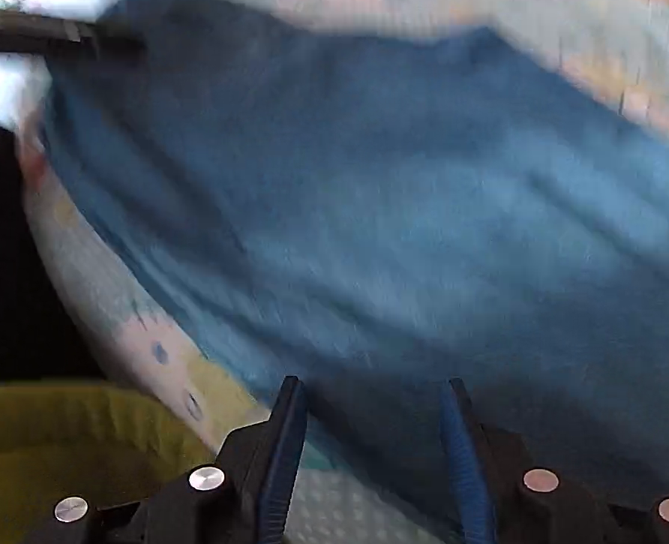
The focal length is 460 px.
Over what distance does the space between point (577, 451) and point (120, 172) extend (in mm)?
219

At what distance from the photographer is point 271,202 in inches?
7.14

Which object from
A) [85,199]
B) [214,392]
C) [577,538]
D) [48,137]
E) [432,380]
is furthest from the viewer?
[48,137]

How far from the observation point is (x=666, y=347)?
0.411ft

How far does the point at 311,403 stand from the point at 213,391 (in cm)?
4.3

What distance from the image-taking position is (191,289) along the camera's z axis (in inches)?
6.74

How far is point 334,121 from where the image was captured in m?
0.21

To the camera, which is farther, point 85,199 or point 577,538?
point 85,199

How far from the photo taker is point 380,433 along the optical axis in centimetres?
13.2

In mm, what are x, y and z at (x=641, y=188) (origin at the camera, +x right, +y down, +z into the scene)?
(133, -37, 167)

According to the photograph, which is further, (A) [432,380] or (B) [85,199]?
(B) [85,199]

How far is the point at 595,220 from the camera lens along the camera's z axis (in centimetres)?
15.8

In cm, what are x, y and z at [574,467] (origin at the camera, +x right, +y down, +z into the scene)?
(6.9, 5.7, 11.2)

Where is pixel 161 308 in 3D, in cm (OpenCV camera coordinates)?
(-7.2, 1.5, 18.1)

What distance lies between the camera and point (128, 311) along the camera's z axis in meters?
0.19

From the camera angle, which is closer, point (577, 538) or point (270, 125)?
point (577, 538)

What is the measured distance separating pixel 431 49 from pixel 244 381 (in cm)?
20.3

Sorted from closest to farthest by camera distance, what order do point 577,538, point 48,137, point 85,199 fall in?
1. point 577,538
2. point 85,199
3. point 48,137

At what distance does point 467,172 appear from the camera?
0.581 ft

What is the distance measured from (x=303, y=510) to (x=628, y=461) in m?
0.11

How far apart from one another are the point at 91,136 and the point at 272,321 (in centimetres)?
14.9

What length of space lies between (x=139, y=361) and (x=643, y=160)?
0.805 ft

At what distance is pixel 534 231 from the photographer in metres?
0.16
